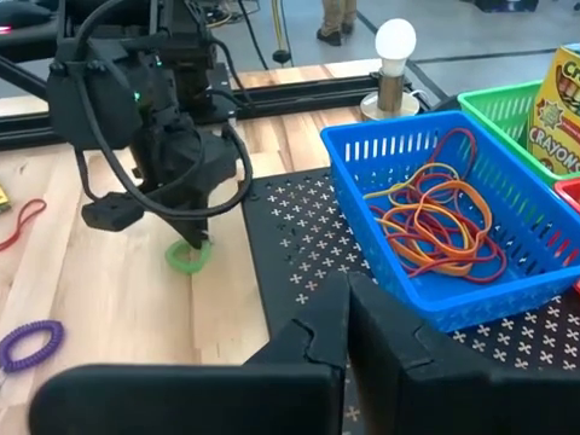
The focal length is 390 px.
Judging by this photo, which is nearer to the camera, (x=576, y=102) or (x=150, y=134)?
(x=576, y=102)

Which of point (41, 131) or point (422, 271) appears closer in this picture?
point (422, 271)

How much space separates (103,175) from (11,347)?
259 millimetres

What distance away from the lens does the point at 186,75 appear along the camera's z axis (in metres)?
0.592

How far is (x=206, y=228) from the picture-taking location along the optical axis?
0.449m

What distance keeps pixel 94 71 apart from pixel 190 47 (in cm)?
29.9

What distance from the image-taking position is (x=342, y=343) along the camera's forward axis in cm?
6.6

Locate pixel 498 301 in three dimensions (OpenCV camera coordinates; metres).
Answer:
(0.101, 0.041, 0.181)

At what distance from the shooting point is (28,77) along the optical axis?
0.553 m

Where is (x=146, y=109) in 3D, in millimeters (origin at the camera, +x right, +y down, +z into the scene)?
(-121, -92, 339)

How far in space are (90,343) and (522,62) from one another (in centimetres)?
338.8

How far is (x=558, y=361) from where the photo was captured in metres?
0.199

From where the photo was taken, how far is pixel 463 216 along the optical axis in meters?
0.261

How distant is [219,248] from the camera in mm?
453

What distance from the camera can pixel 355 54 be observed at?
9.704 ft

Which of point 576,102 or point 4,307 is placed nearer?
point 576,102

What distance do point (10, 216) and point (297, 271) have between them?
17.06 inches
